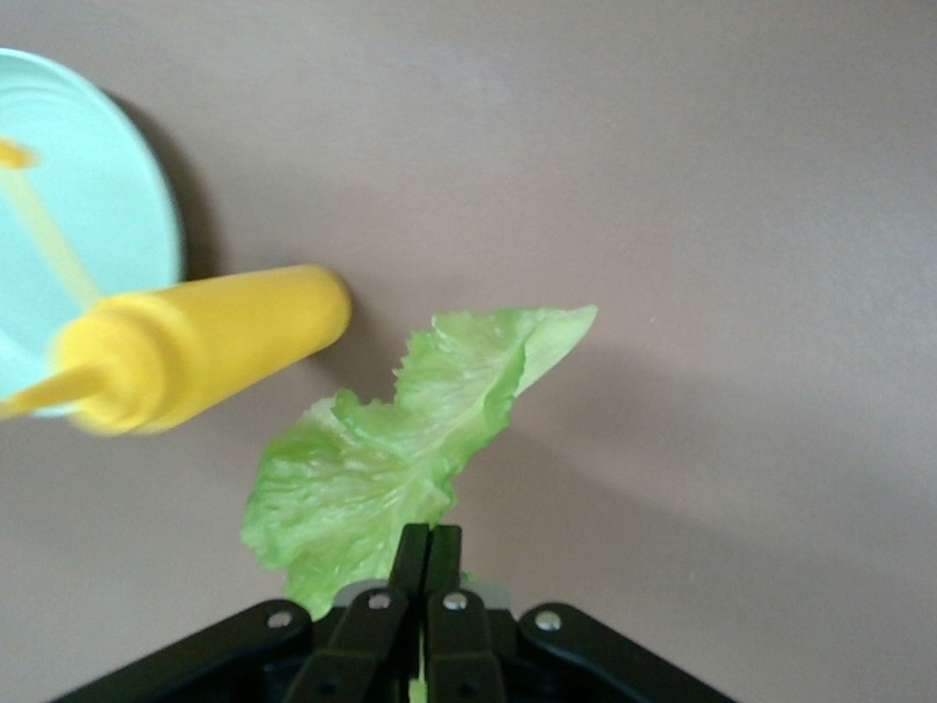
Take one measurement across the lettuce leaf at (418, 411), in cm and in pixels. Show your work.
True size ≈ 11.0 cm
Edges: (275, 567), (514, 309)
Size in the image = √((514 - 275)² + (567 - 309)²) = 352 px
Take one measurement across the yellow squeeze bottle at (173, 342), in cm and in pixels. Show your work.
True size ≈ 4.4 cm
Edges: (164, 289), (187, 418)
Size in the image = √((187 - 164)² + (418 - 289)²) = 131 px
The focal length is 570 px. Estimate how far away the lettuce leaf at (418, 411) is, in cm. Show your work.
Distance = focal length · true size / size in the image = 570 · 11.0 / 352 = 17.8 cm
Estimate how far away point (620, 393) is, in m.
0.294
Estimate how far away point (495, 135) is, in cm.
28.0
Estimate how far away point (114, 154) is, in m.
0.310
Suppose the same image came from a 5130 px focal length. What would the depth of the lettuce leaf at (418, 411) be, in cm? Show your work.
Distance = focal length · true size / size in the image = 5130 · 11.0 / 352 = 160.3 cm
